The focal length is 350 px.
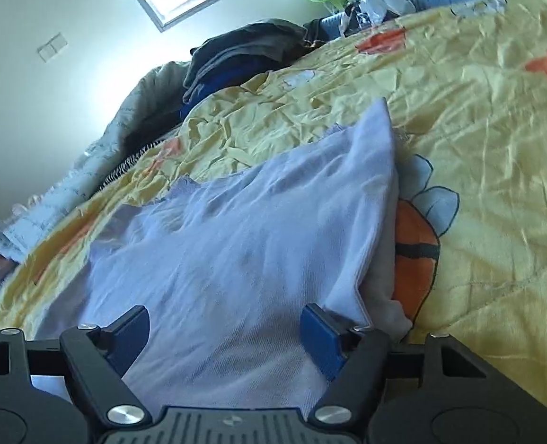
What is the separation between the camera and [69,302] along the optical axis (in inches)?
10.98

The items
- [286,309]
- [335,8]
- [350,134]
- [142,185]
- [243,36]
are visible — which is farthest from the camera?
[335,8]

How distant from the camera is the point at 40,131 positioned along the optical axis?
1.648 metres

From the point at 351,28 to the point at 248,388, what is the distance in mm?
777

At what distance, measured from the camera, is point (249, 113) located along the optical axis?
46.0 centimetres

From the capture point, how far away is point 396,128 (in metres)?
0.255

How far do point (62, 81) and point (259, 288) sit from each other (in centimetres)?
202.9

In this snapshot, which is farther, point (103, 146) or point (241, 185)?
point (103, 146)

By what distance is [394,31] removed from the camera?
1.571 feet

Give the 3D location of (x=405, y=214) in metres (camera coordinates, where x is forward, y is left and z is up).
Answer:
(0.182, -0.072, 0.004)

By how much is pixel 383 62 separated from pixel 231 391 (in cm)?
38.6

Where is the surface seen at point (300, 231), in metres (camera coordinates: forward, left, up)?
(0.211, -0.016, -0.006)

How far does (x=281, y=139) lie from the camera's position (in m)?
0.346

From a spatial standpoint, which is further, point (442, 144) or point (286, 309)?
point (442, 144)

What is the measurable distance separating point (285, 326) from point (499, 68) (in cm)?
27.3

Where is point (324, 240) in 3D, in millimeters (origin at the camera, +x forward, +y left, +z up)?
(192, -28, -10)

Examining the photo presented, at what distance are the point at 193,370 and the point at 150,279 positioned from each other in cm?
11.5

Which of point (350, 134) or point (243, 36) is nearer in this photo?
point (350, 134)

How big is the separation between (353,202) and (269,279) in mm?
65

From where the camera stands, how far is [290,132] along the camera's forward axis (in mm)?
351

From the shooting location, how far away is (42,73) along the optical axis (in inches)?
61.17

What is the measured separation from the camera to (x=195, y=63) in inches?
27.88

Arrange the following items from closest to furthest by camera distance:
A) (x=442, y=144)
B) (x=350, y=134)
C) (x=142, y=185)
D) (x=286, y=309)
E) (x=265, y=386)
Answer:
(x=265, y=386) < (x=286, y=309) < (x=442, y=144) < (x=350, y=134) < (x=142, y=185)
